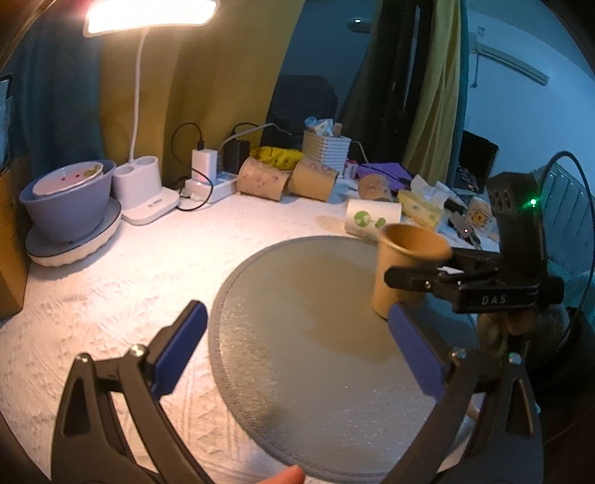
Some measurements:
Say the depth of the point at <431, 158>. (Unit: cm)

100.0

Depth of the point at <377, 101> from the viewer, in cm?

100.2

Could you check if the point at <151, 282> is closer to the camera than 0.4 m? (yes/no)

Yes

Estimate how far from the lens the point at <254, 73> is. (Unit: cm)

35.1

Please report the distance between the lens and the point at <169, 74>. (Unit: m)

0.244

